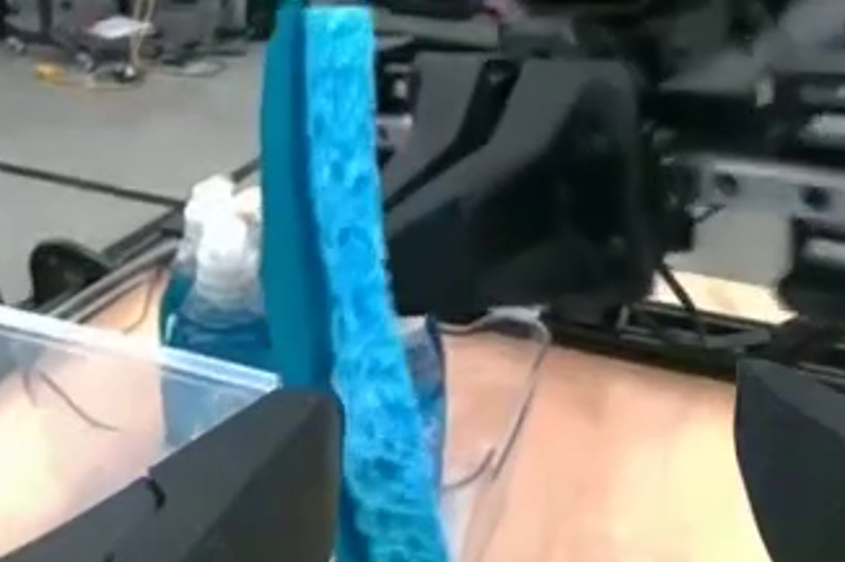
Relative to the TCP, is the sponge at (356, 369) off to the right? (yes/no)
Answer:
no
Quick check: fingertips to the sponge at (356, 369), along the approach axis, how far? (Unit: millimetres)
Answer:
18
